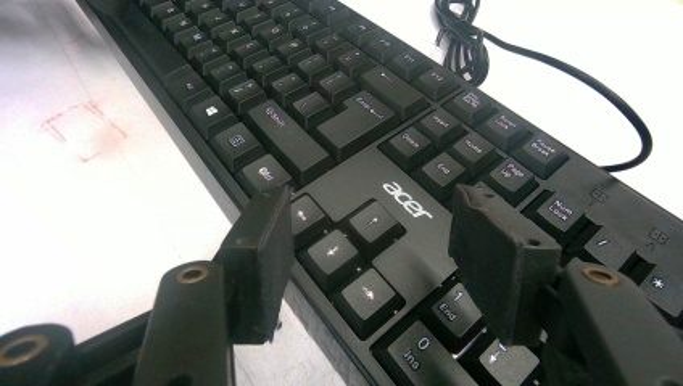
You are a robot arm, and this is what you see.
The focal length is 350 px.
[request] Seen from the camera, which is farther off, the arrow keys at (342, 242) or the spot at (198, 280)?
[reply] the arrow keys at (342, 242)
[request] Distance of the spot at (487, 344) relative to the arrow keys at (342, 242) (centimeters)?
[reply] 5.6 cm
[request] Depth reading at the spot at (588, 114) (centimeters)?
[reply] 19.3 cm
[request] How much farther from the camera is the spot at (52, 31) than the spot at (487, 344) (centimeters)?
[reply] 13.1 cm
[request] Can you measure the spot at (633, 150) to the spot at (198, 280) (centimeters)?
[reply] 21.5 cm
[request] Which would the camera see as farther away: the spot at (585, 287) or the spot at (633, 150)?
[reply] the spot at (633, 150)
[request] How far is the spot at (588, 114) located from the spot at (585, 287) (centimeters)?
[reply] 17.4 cm
